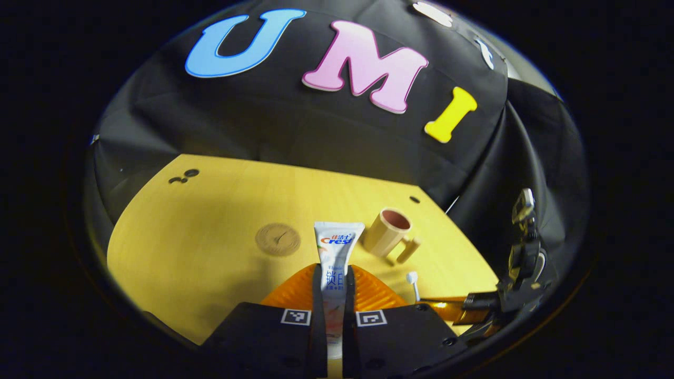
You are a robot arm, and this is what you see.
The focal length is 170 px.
The point at (222, 237) lies at roughly 26.5 cm from the camera.
The point at (272, 305) lies at roughly 6.8 cm from the camera.
The toothpaste located at (336, 248) lies at roughly 12.7 cm from the camera.
The point at (270, 206) lies at roughly 39.3 cm from the camera.
The point at (313, 105) lies at roughly 42.3 cm from the camera.
